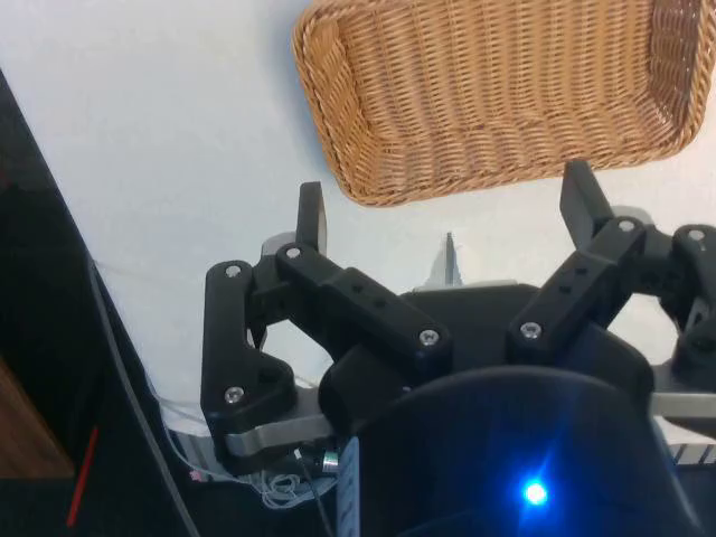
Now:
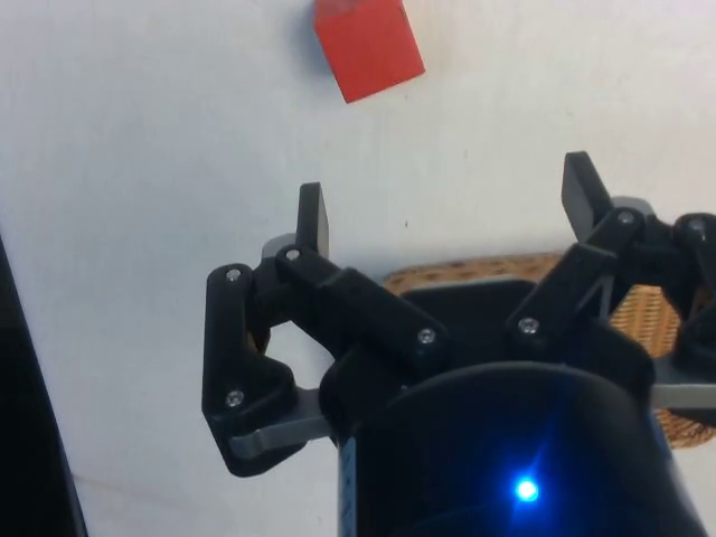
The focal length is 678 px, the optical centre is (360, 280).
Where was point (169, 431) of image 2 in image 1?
[166, 198]
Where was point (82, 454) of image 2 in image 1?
[94, 228]
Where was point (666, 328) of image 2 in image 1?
[634, 29]
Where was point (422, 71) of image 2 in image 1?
out of view
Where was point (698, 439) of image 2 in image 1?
[673, 146]
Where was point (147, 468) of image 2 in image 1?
[155, 239]
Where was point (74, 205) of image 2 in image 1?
out of view
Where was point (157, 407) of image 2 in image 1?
[149, 173]
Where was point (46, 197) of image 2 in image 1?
out of view
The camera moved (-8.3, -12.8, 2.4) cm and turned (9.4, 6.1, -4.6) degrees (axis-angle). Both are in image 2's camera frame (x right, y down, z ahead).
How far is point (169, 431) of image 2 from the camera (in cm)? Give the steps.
In image 1: (166, 198)
Lens distortion: small
Without the rotation = (166, 198) rotated by (-9.4, -6.1, 4.6) degrees = (90, 290)
Shift in y = 290 - 431 = -141 px
Pixels from centre = 290 - 280 = 10 px
Depth = (focal length · move down - pixels from centre · move ahead) / shift = (678 · (-12.8) - 10 · 2.4) / (-141) = (-8678.4 - 24) / (-141) = -8702.4 / (-141) = 61.7 cm
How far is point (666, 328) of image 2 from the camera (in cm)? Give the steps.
In image 1: (634, 29)
Lens distortion: small
Without the rotation = (634, 29) rotated by (-9.4, -6.1, 4.6) degrees = (557, 174)
Shift in y = 174 - 328 = -154 px
Pixels from centre = 174 - 280 = -106 px
Depth = (focal length · move down - pixels from centre · move ahead) / shift = (678 · (-12.8) - (-106) · 2.4) / (-154) = (-8678.4 - (-254.4)) / (-154) = -8424 / (-154) = 54.7 cm
